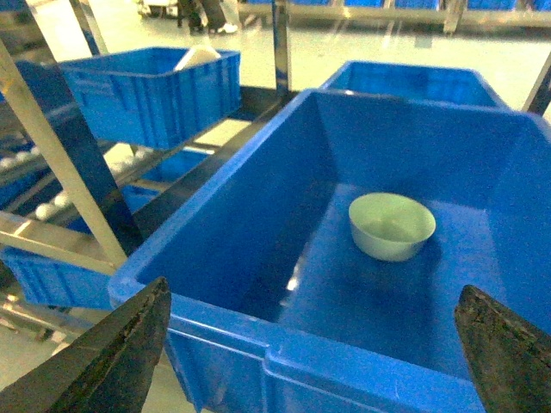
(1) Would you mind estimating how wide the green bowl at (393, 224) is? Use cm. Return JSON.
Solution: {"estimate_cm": 12}
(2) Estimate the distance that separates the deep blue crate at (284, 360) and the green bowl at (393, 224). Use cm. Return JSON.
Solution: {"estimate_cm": 42}
